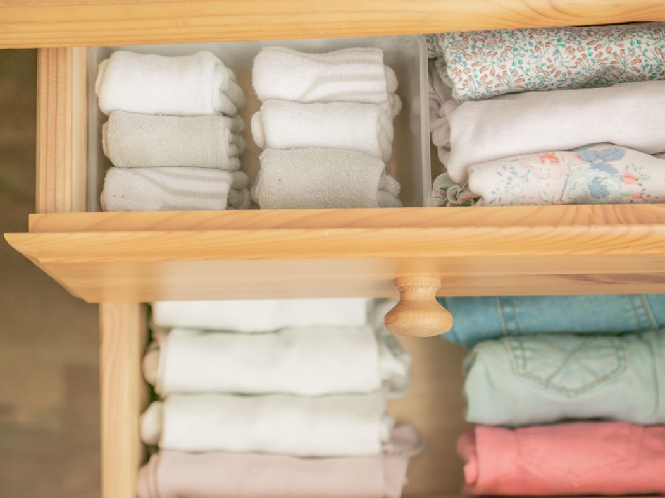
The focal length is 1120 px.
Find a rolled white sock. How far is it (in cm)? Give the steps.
Pixel: (167, 84)
Endpoints: (95, 81), (242, 89)
Span in pixels = sqrt((242 - 95)**2 + (89 - 81)**2) = 147 px
Real span ~ 8.9 cm
Depth = focal length * real span / span in pixels = 1120 * 8.9 / 147 = 67.8 cm
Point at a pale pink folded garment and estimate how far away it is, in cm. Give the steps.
Pixel: (276, 476)
Endpoints: (138, 486), (405, 469)
Span in pixels = sqrt((405 - 138)**2 + (486 - 469)**2) = 268 px
Real span ~ 18.5 cm
Depth = focal length * real span / span in pixels = 1120 * 18.5 / 268 = 77.3 cm
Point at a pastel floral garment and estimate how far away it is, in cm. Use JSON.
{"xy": [582, 57], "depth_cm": 66.3}
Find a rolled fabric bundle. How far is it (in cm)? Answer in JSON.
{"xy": [598, 120], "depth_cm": 64.7}
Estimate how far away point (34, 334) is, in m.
0.868
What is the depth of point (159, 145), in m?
0.676
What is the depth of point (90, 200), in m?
0.667
